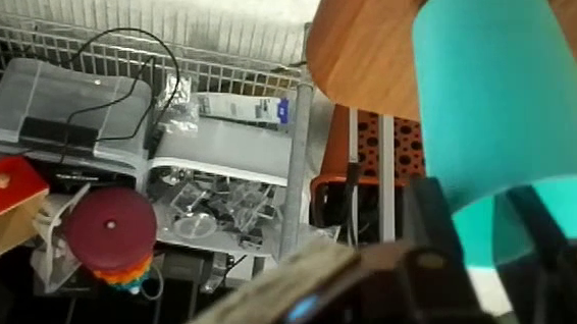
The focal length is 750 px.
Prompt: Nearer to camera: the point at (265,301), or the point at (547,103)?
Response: the point at (265,301)

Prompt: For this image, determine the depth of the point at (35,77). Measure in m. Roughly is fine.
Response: 1.26 metres

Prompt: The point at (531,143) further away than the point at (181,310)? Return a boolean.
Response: false

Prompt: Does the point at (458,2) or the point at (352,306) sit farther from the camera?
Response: the point at (458,2)

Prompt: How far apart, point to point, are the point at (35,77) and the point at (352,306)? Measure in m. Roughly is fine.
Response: 1.23 metres

